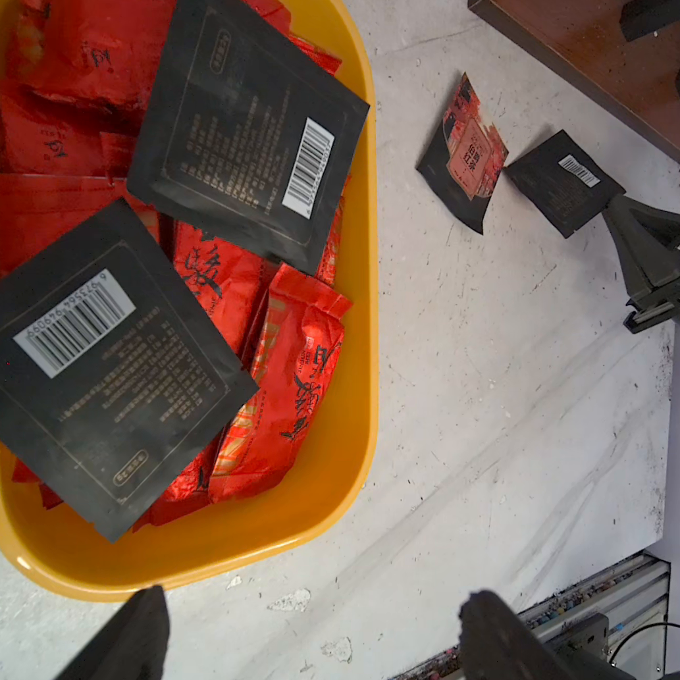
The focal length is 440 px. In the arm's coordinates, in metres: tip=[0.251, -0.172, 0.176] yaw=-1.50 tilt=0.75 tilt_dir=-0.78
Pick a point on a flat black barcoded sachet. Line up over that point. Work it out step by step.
Flat black barcoded sachet: pixel (82, 365)
Where the gripper would land: (140, 470)
Error right in the picture ≈ -0.034 m
Error up in the picture ≈ 0.052 m
Picture right, in the arm's axes = (cos(yaw), sin(yaw)) = (cos(-1.50), sin(-1.50)) = (0.071, -0.997)
Picture up, in the arm's axes = (-sin(yaw), cos(yaw)) = (0.997, 0.071)
Move = error right × picture right + error up × picture up = -0.034 × (0.071, -0.997) + 0.052 × (0.997, 0.071) = (0.049, 0.038) m
New position = tip + move = (0.251, -0.172) + (0.049, 0.038) = (0.300, -0.134) m
Length of the move = √(0.049² + 0.038²) = 0.062 m
Lined up before moving (within 0.02 m)? 0.062 ≥ 0.02, so no
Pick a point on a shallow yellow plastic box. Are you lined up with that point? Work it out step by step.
Shallow yellow plastic box: pixel (177, 557)
Where the gripper would land: (140, 470)
Error right in the picture ≈ 0.002 m
Error up in the picture ≈ -0.024 m
Picture right, in the arm's axes = (cos(yaw), sin(yaw)) = (cos(-1.50), sin(-1.50)) = (0.071, -0.997)
Picture up, in the arm's axes = (-sin(yaw), cos(yaw)) = (0.997, 0.071)
Move = error right × picture right + error up × picture up = 0.002 × (0.071, -0.997) + (-0.024) × (0.997, 0.071) = (-0.024, -0.004) m
New position = tip + move = (0.251, -0.172) + (-0.024, -0.004) = (0.227, -0.176) m
Length of the move = √((-0.024)² + (-0.004)²) = 0.024 m
Lined up (within 0.02 m)? 0.024 ≥ 0.02, so no
